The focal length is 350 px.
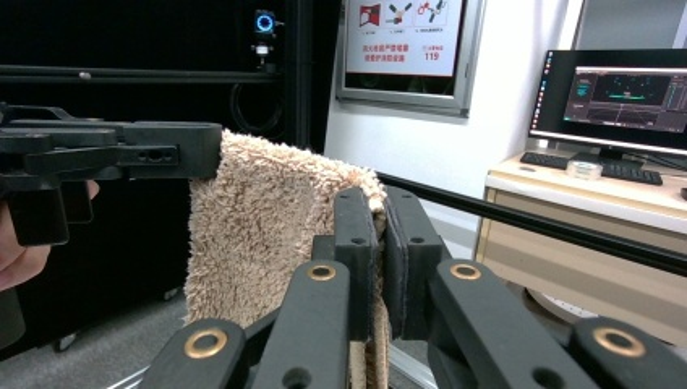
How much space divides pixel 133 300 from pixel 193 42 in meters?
1.10

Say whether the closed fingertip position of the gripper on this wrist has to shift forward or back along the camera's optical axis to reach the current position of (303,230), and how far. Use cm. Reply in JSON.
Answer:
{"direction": "forward", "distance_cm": 3.8}

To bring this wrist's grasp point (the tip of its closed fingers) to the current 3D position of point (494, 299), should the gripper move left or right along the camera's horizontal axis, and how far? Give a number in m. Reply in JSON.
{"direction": "right", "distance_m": 0.018}

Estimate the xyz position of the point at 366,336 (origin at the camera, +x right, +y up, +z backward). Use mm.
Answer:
(6, -33, -83)

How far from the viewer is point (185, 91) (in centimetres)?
124.5

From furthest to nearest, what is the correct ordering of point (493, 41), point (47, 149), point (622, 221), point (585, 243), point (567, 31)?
1. point (567, 31)
2. point (493, 41)
3. point (622, 221)
4. point (585, 243)
5. point (47, 149)

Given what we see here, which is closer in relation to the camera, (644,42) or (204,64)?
(204,64)

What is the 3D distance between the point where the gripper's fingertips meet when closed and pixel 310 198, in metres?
0.04

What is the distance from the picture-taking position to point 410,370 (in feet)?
4.25

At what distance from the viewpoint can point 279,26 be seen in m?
1.34

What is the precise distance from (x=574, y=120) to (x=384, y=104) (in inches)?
29.65

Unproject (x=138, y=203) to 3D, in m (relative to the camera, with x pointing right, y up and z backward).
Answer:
(-0.810, -0.037, -1.389)

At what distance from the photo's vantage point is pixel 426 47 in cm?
127.2

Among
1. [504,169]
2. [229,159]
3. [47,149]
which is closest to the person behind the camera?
[47,149]

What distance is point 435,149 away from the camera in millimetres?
1350

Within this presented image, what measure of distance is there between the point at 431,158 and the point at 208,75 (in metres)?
0.86

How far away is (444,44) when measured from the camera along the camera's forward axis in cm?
122.7

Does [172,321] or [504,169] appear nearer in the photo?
[504,169]

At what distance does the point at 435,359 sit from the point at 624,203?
1233 mm

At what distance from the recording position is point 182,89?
1238 millimetres

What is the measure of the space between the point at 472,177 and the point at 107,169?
1.27 m

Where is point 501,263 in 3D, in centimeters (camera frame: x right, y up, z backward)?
(60.5, -26.4, -133.8)

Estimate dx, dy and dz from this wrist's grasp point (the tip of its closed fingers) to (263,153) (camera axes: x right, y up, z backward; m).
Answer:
(-0.046, 0.025, -0.051)

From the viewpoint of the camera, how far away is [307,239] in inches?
5.83

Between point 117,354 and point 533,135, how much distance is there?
6.276 feet

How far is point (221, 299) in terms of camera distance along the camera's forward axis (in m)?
0.18

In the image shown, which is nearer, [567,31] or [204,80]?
[204,80]
